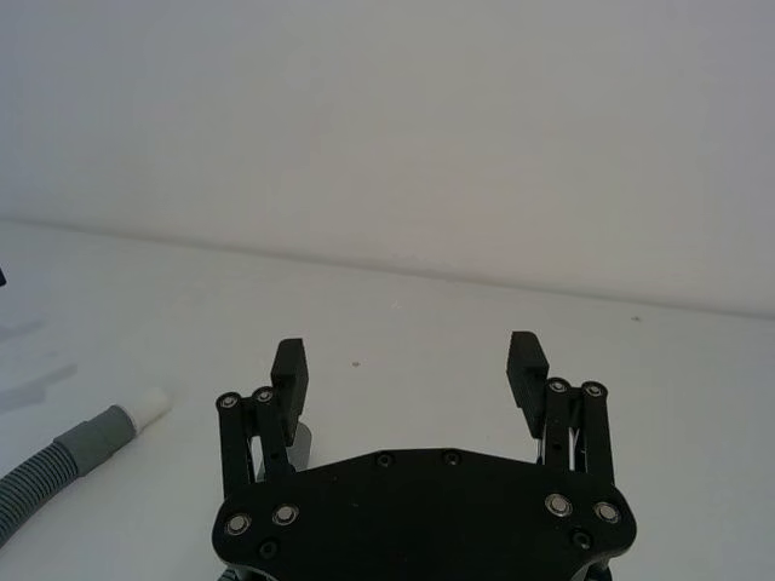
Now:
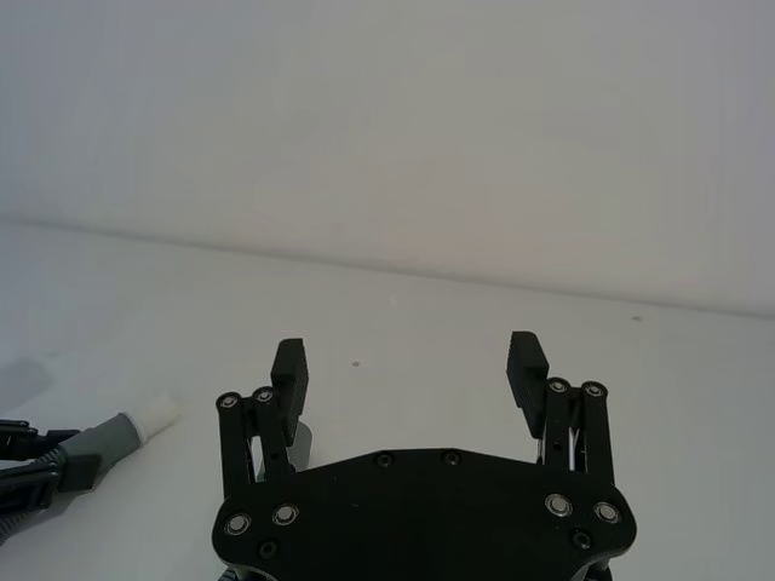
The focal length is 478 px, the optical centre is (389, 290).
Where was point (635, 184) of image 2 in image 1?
[634, 185]
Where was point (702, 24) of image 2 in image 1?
[702, 26]
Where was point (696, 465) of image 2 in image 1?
[696, 464]
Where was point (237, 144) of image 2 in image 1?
[239, 144]
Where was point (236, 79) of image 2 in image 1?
[238, 78]
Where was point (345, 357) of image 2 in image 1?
[345, 356]
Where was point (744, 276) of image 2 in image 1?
[743, 277]
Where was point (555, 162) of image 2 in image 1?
[555, 163]
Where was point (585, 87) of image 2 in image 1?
[585, 88]
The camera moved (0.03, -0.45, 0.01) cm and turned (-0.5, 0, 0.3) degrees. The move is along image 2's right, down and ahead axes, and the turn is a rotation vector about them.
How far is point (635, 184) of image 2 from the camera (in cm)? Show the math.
Same point in image 1: (634, 185)
Lens distortion: small
Without the rotation = (634, 185) rotated by (0.5, 0, -0.3) degrees = (634, 179)
Shift in y = 179 - 184 = -5 px, too small to triangulate
Depth by eye ≈ 39.9 cm
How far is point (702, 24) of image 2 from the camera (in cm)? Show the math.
Same point in image 1: (702, 26)
Lens distortion: small
Without the rotation = (702, 26) rotated by (0.5, 0, -0.3) degrees = (702, 19)
Shift in y = 19 - 24 = -5 px, too small to triangulate
Depth by eye ≈ 33.4 cm
